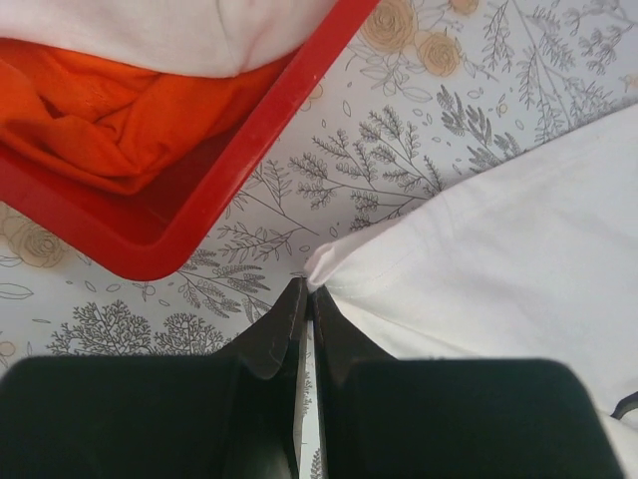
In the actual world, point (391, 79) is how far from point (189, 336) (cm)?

20.0 cm

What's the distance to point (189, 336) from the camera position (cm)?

Close to 23.1 cm.

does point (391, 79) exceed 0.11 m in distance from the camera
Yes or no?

yes

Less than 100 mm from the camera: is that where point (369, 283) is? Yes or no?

no

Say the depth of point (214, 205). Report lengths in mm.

Around 153 mm.

